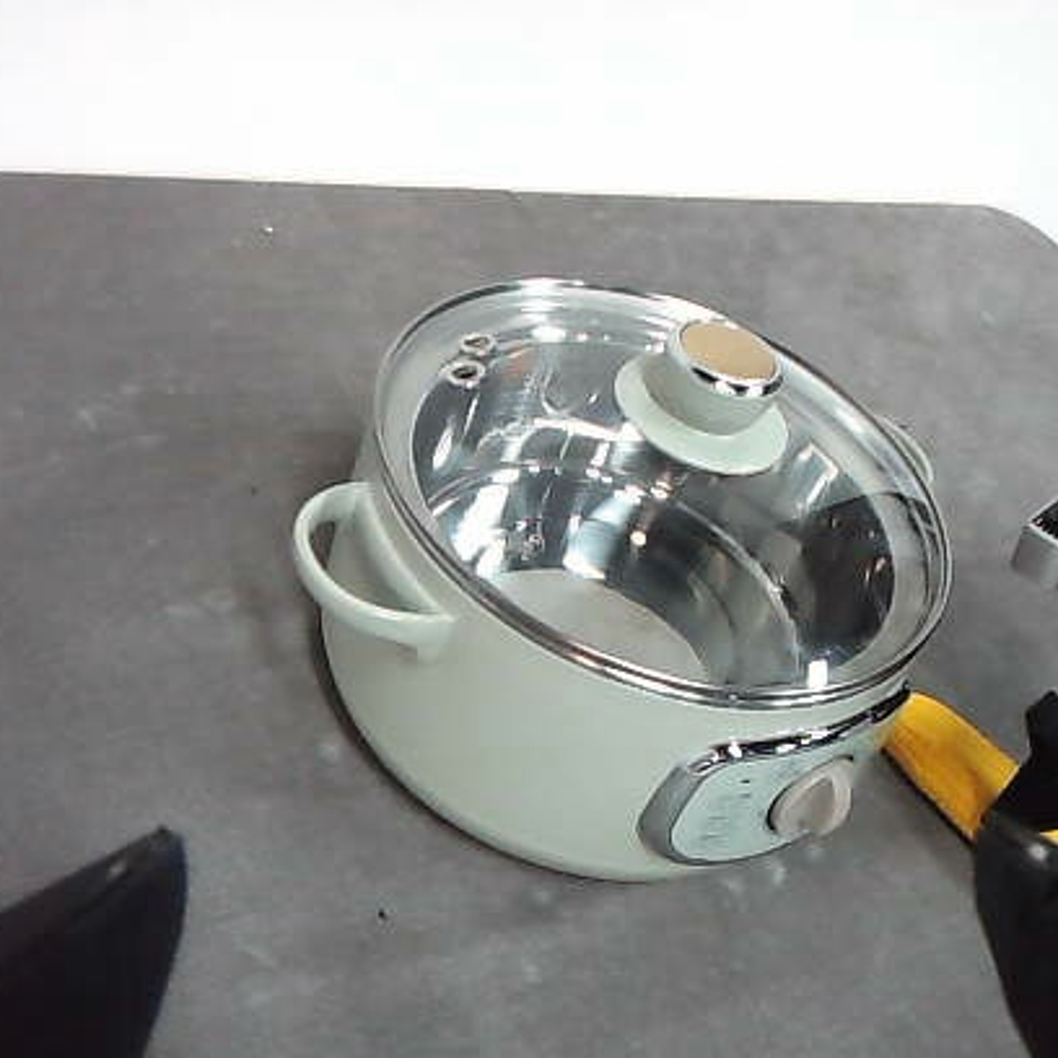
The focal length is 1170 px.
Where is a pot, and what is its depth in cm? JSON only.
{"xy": [628, 589], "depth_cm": 59.3}
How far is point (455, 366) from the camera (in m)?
0.484
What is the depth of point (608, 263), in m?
0.842
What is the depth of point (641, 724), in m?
0.397
